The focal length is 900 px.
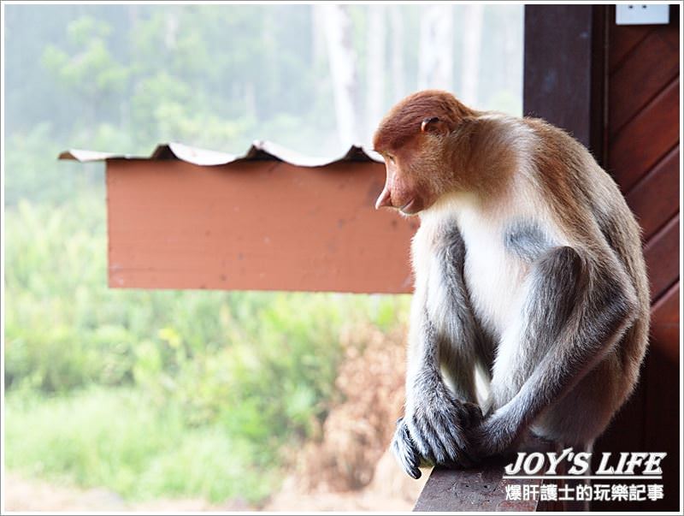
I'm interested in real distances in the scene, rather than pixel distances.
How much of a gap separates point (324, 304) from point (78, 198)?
5.55 m

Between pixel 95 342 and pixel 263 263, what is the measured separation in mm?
9137

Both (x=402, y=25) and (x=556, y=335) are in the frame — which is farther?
(x=402, y=25)

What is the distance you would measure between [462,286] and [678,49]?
5.65ft

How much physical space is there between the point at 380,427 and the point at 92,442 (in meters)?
3.99

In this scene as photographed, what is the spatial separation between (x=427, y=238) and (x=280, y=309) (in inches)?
326

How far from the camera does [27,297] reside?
12.8 meters

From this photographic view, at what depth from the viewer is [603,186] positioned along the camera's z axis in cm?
308

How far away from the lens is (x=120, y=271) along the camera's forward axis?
4.33 metres

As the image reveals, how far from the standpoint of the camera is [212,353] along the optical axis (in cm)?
1219

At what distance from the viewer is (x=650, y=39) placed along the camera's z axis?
4.10m

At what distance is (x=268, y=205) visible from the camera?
4.12 meters

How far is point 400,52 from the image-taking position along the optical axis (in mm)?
15352

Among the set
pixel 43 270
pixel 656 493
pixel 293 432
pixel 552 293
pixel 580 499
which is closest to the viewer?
pixel 552 293

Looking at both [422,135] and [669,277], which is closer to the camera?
[422,135]

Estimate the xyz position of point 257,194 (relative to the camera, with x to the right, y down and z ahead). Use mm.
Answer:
(-387, -291, 4129)

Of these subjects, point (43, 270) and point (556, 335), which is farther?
point (43, 270)

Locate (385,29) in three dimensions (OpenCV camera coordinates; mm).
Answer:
(739, -3908, 15375)

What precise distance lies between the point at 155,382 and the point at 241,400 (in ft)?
4.80

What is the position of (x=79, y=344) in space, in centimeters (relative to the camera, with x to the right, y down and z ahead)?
(-368, 121, 1261)

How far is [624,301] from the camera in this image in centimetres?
286

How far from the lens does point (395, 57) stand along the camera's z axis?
1532cm

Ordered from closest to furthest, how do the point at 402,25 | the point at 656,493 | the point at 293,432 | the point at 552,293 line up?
the point at 552,293 → the point at 656,493 → the point at 293,432 → the point at 402,25
